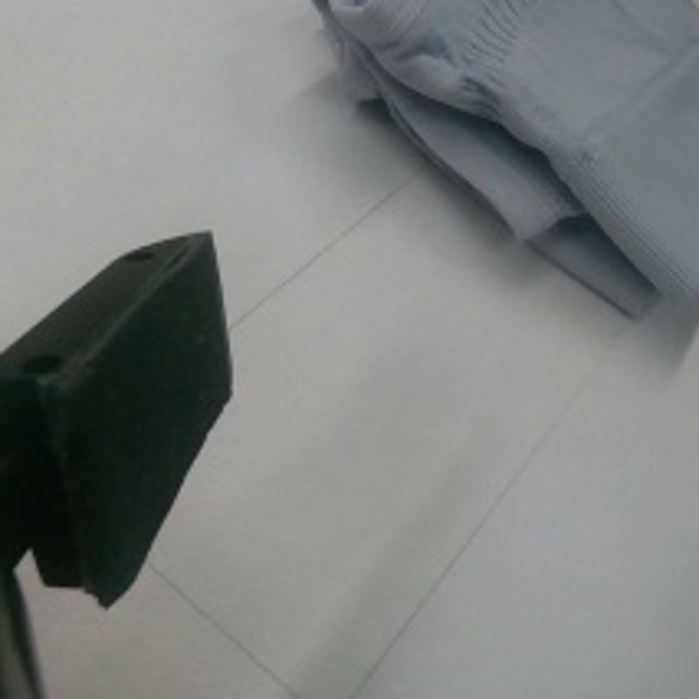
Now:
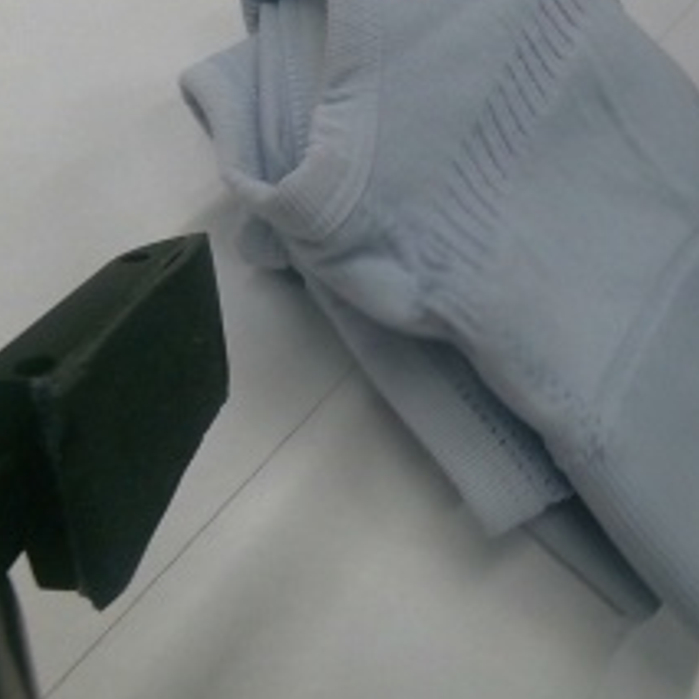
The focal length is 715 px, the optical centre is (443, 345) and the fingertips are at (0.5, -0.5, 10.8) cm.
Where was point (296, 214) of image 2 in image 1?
[380, 19]
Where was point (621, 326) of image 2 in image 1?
[608, 106]
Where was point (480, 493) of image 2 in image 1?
[508, 204]
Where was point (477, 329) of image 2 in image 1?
[500, 85]
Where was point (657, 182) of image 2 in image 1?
[639, 30]
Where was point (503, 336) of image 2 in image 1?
[518, 91]
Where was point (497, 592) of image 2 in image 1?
[531, 300]
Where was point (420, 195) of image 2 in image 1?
[461, 21]
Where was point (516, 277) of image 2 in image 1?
[529, 67]
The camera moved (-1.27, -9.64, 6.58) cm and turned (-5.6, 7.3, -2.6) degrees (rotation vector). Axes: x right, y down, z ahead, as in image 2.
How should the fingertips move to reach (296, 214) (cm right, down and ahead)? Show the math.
Match in image 1: (380, 19)
Lens distortion: small
With the camera's turn undone = (380, 19) rotated by (5.6, -7.3, 2.6) degrees = (299, -82)
Shift in y = -82 - 214 = -296 px
Pixels from centre = -82 - 345 = -427 px
Depth = (focal length * move down - pixels from centre * move ahead) / shift = (715 * (-9.64) - (-427) * 6.58) / (-296) = (-6892.6 - (-2809.66)) / (-296) = -4082.94 / (-296) = 13.8 cm
Right of the camera = (x - centre x) * depth / focal length = (296 - 443) * 13.8 / 715 = -2.8 cm
Down from the camera = (y - centre y) * depth / focal length = (214 - 345) * 13.8 / 715 = -2.5 cm
Offset = (right, down, depth) - fingertips = (-2.8, -2.5, 13.8) - (0.5, -0.5, 10.8) = (-3.3, -2.0, 3.0) cm
Between the fingers? no
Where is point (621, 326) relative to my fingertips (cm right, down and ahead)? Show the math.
Match in image 1: (608, 106)
Lens distortion: small
With the camera's turn undone = (608, 106) rotated by (5.6, -7.3, 2.6) degrees = (531, 38)
Shift in y = 38 - 326 = -288 px
Pixels from centre = 38 - 345 = -307 px
Depth = (focal length * move down - pixels from centre * move ahead) / shift = (715 * (-9.64) - (-307) * 6.58) / (-288) = (-6892.6 - (-2020.06)) / (-288) = -4872.54 / (-288) = 16.9 cm
Right of the camera = (x - centre x) * depth / focal length = (621 - 443) * 16.9 / 715 = 4.2 cm
Down from the camera = (y - centre y) * depth / focal length = (326 - 345) * 16.9 / 715 = -0.4 cm
Offset = (right, down, depth) - fingertips = (4.2, -0.4, 16.9) - (0.5, -0.5, 10.8) = (3.7, 0.1, 6.1) cm
Between the fingers? no
